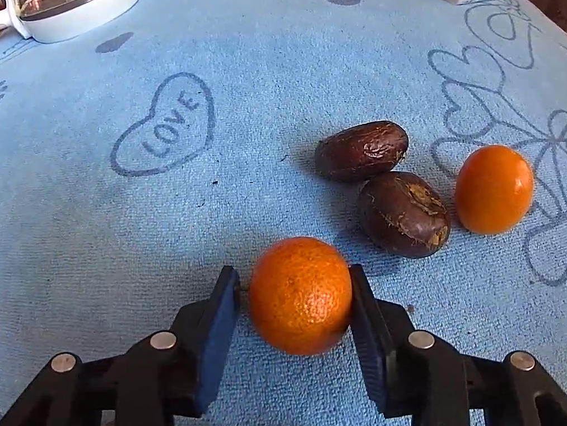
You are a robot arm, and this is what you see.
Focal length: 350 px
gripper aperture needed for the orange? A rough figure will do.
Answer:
Probably around 0.03 m.
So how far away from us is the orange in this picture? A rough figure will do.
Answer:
0.10 m.
